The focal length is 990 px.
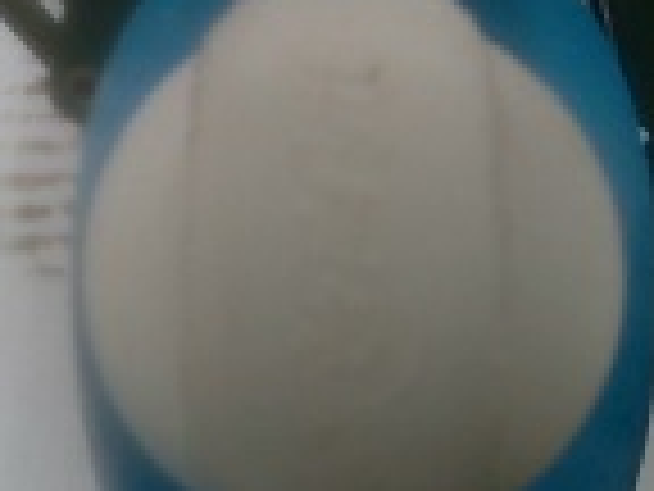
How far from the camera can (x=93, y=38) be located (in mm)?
100

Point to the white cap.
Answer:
[356,293]

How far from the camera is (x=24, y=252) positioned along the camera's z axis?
341 millimetres

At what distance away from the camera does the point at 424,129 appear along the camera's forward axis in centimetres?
5.3

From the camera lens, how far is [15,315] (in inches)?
13.36
